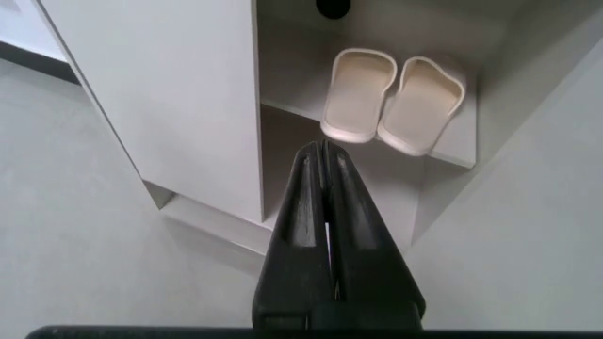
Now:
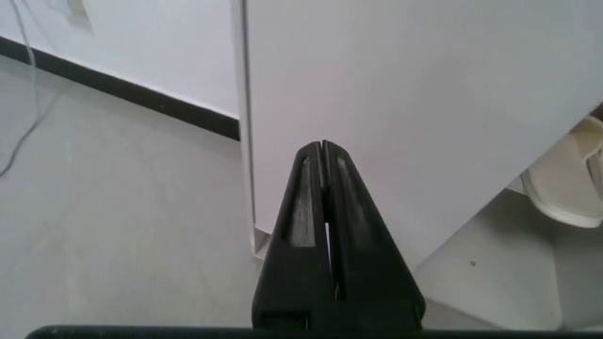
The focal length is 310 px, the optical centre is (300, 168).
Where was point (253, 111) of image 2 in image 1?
[64, 45]
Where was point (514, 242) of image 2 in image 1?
[384, 190]
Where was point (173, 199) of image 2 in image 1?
[95, 164]
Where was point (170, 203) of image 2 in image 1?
[91, 168]
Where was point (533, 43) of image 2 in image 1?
out of view
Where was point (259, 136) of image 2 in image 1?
[82, 70]
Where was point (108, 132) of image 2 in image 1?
[46, 108]
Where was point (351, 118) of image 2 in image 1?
[123, 41]
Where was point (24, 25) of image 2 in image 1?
out of view
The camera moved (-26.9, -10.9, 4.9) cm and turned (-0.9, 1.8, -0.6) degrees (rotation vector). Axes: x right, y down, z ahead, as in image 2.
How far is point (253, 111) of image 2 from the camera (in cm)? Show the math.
In image 1: (64, 45)
Lens distortion: small
Corrected for the turn = (64, 45) rotated by (0.9, -1.8, 0.6) degrees = (48, 34)
Disparity in x = 48 - 253 = -205 px
Pixels from centre = 48 - 300 = -252 px
Depth = (focal length × move right - pixels from centre × move ahead) / disparity = (310 × (-26.9) - (-252) × 4.9) / (-205) = (-8339 - (-1234.8)) / (-205) = -7104.2 / (-205) = 34.7 cm
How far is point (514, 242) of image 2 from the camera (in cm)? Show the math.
In image 1: (384, 190)
Lens distortion: small
Corrected for the turn = (384, 190) rotated by (0.9, -1.8, 0.6) degrees = (373, 186)
Disparity in x = 373 - 514 = -141 px
Pixels from centre = 373 - 300 = 73 px
Depth = (focal length × move right - pixels from centre × move ahead) / disparity = (310 × (-26.9) - 73 × 4.9) / (-141) = (-8339 - 357.7) / (-141) = -8696.7 / (-141) = 61.7 cm
